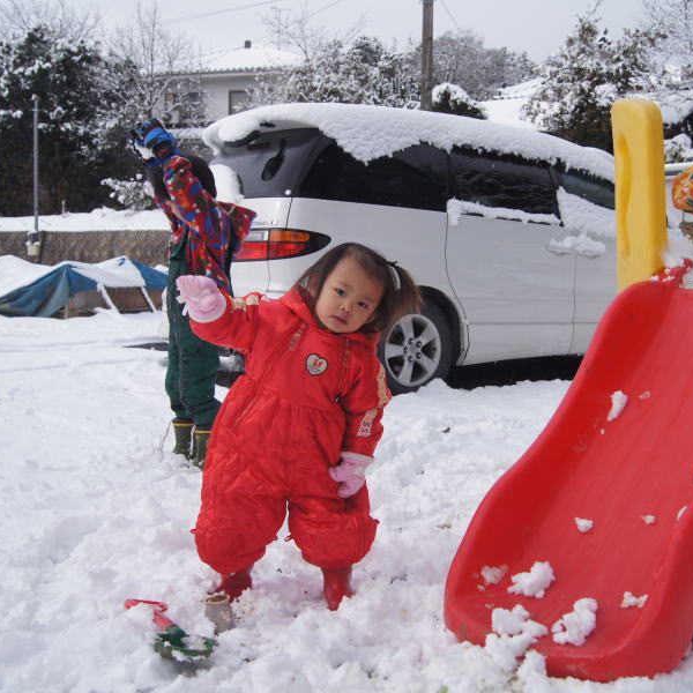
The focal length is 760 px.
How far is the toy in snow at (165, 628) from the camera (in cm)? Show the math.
Endpoints: (124, 602), (206, 661)
True span ≈ 23.9 cm
Span in pixels = √((206 - 124)² + (661 - 602)²) = 101 px
Distance = focal length × true span / span in pixels = 760 × 23.9 / 101 = 179.8 cm
